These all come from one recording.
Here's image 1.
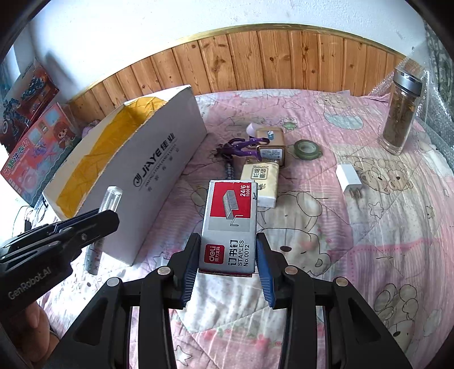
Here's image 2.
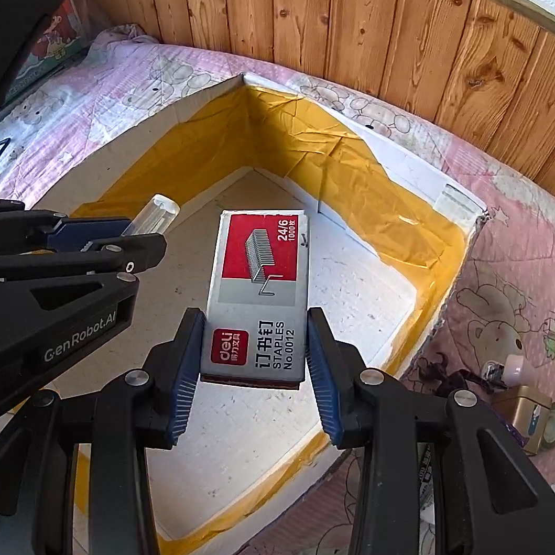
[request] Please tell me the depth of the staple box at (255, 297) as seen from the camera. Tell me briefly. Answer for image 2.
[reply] 116 mm or so.
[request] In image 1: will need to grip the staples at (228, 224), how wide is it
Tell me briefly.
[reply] Probably around 36 mm.
